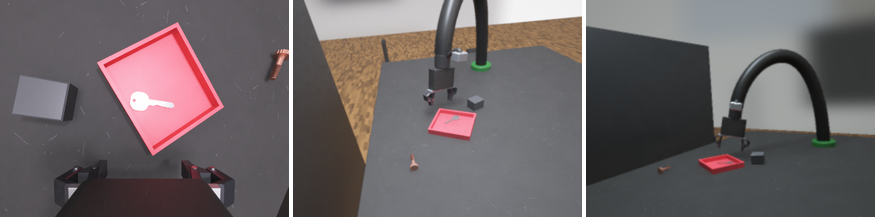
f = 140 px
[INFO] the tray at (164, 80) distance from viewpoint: 18.0 cm
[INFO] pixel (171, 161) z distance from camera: 18.1 cm
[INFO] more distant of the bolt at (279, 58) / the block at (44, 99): The bolt
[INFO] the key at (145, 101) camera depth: 17.1 cm
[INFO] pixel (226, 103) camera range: 19.9 cm
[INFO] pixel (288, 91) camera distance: 22.1 cm
